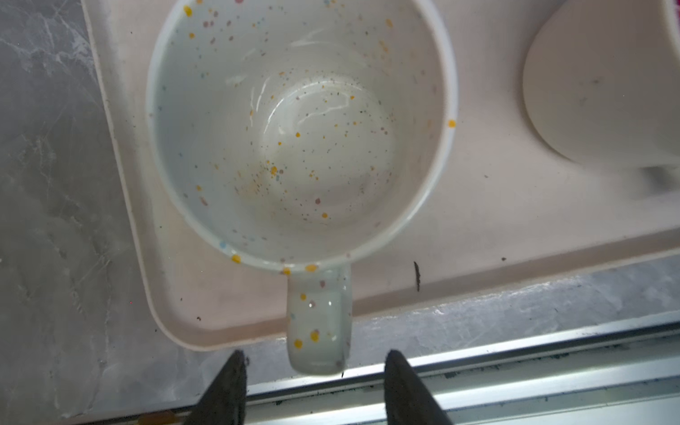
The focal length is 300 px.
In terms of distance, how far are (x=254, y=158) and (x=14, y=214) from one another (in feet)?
0.62

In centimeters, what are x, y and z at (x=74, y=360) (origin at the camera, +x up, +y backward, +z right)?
(-9.5, -19.9, -18.3)

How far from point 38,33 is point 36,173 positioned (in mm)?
91

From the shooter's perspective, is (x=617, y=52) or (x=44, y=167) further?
(x=44, y=167)

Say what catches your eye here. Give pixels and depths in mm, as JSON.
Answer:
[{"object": "metal rail", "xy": [549, 381], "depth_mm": 177}, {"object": "speckled white cup", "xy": [302, 110], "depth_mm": 172}]

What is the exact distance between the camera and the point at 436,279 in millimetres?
175

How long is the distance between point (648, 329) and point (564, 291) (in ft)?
0.14

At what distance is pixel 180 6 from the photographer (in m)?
0.08

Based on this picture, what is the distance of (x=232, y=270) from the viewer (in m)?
0.18

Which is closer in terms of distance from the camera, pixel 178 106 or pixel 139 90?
pixel 178 106

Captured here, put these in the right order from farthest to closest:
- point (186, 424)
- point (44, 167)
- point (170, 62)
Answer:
point (44, 167) → point (170, 62) → point (186, 424)

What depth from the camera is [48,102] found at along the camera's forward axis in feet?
0.62

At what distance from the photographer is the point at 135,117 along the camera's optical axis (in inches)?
7.19

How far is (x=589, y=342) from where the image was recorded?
0.18 meters

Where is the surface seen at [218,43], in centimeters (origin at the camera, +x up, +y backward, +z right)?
(5.5, -9.9, -4.2)

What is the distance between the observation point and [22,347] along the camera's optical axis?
0.662 ft

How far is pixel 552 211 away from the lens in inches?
6.61
